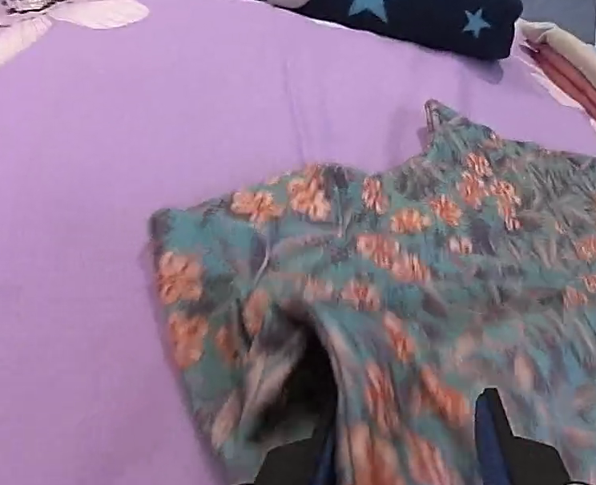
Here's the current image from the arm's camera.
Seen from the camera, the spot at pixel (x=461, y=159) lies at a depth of 28.1 centimeters.
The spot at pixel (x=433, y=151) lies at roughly 27.0 centimeters from the camera.
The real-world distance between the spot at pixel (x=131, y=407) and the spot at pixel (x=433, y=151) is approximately 20.9 centimeters.
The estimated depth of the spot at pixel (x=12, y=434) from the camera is 12.5 centimeters.
